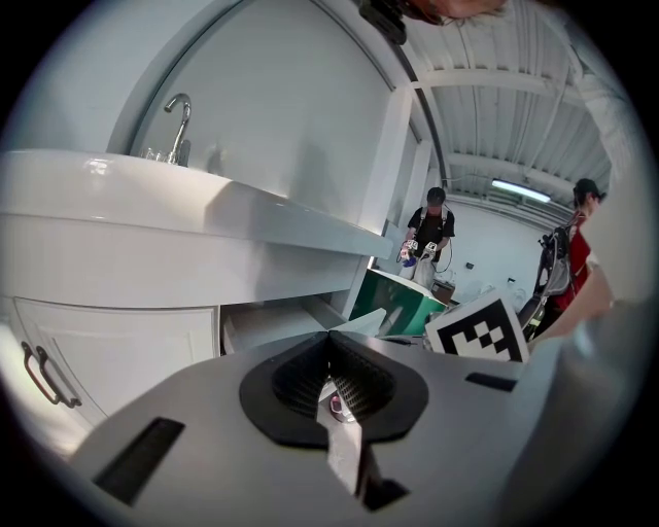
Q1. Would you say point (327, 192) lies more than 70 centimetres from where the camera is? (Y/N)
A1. Y.

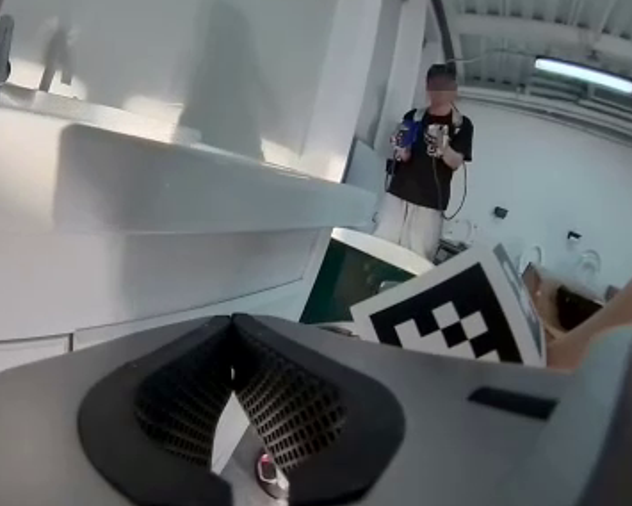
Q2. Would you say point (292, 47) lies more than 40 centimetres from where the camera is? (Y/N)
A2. Y.

